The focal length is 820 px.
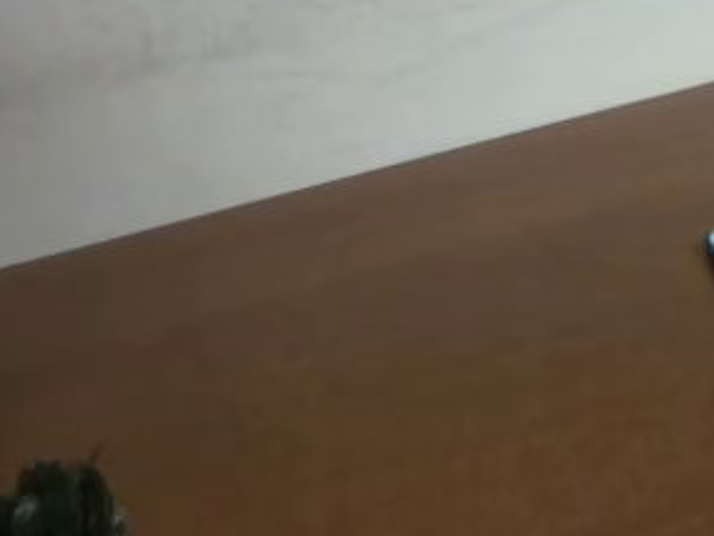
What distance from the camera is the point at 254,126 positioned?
0.628 m

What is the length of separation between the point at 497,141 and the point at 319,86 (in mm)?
139

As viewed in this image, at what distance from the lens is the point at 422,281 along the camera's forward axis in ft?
1.578

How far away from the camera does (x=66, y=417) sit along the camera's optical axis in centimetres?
48.0

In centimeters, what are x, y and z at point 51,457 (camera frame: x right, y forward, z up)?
(-15.0, 45.2, -9.5)

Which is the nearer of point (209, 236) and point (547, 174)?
point (547, 174)

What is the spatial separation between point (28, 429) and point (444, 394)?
9.18 inches

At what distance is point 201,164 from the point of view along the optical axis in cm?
64.5

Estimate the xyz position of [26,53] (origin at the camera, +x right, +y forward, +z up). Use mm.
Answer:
(-223, 606, 149)

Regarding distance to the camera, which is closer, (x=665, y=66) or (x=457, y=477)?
(x=457, y=477)

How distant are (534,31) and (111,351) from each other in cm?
35.8

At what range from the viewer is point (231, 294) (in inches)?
21.19

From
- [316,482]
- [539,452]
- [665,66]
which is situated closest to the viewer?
[539,452]

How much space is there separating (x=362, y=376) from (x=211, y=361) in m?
0.100

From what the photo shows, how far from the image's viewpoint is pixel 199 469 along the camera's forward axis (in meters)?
0.404

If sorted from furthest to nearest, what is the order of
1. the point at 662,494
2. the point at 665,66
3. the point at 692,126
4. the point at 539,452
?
the point at 665,66, the point at 692,126, the point at 539,452, the point at 662,494

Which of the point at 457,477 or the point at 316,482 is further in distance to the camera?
the point at 316,482

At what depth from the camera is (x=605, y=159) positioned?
54.0 cm

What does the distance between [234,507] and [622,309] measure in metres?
0.203

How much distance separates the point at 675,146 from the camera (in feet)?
1.716

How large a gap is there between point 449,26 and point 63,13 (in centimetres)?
26.3

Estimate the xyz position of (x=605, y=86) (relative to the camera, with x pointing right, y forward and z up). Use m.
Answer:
(0.191, 0.602, 0.141)

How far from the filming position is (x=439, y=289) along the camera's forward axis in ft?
1.532
